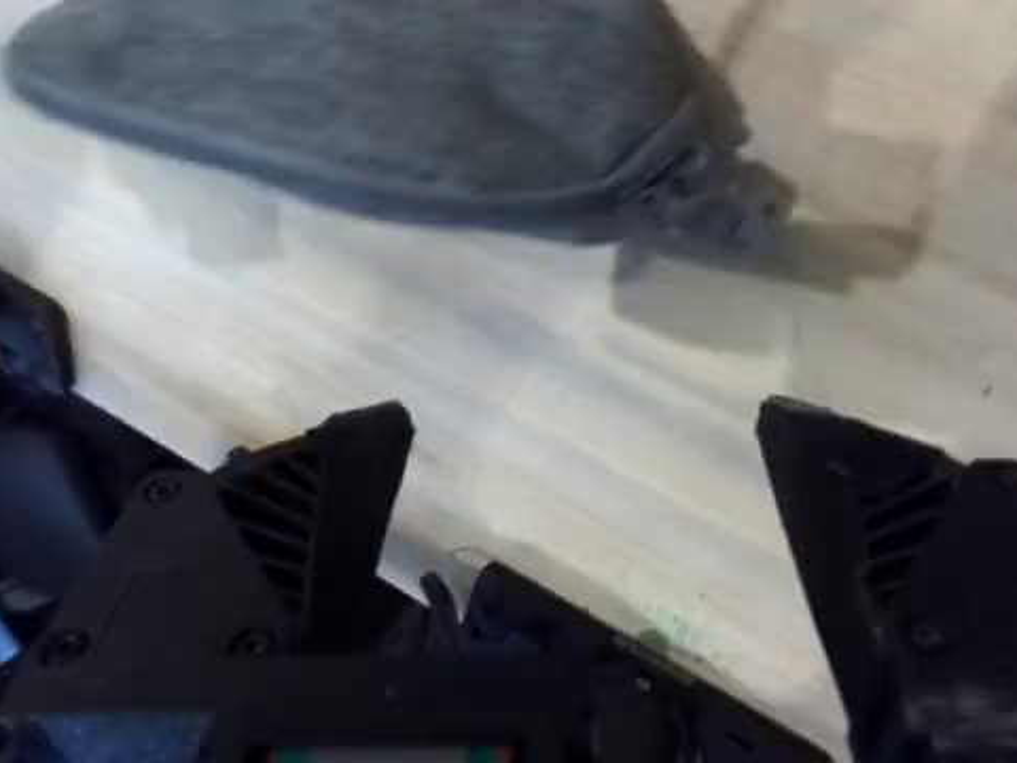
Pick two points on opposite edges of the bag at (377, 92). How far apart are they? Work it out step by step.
True span ≈ 24.1 cm
Edge pixels: (7, 47), (745, 137)
Apparent span = √((745 - 7)² + (137 - 47)²) = 743 px
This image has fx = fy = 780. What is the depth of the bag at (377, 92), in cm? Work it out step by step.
Distance = focal length · true span / apparent span = 780 · 24.1 / 743 = 25.3 cm
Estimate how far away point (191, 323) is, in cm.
42.0
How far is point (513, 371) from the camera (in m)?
0.34
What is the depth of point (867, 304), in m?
0.26
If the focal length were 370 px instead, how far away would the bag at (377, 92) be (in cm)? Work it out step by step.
Distance = focal length · true span / apparent span = 370 · 24.1 / 743 = 12.0 cm
